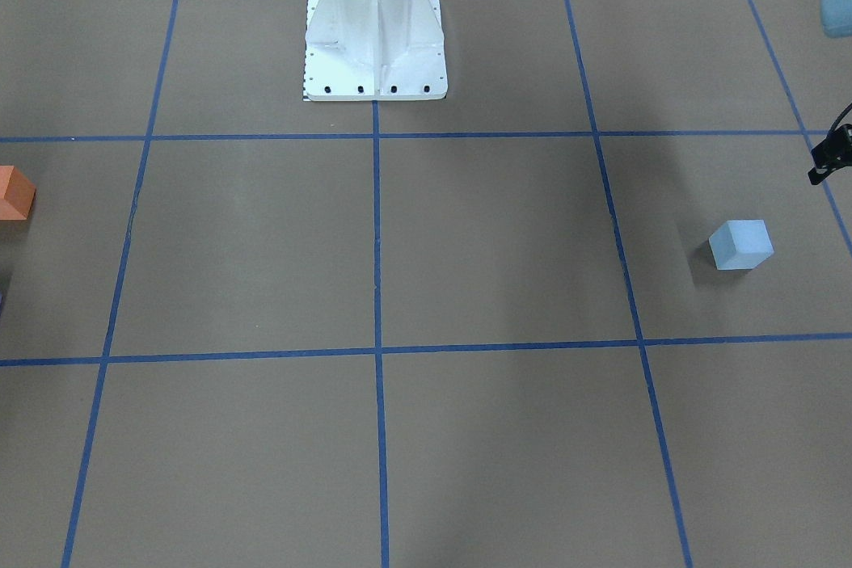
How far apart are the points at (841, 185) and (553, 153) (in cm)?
52.2
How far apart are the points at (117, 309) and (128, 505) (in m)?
0.285
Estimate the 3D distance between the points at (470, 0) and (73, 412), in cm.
102.6
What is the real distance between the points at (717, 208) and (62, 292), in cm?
107.4
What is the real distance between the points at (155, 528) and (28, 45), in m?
0.907
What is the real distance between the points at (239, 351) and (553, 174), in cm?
60.0
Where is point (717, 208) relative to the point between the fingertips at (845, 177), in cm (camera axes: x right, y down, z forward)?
-7.2, 1.7, 19.4
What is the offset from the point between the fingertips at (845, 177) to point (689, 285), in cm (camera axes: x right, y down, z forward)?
-15.3, 15.1, 12.9
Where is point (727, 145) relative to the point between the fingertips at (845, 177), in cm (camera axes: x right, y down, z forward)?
-2.4, -10.5, 25.2
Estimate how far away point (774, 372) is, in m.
0.849
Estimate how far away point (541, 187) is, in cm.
96.9
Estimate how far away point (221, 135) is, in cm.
97.6
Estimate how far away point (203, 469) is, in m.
0.753
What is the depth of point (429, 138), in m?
1.005
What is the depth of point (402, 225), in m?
0.921
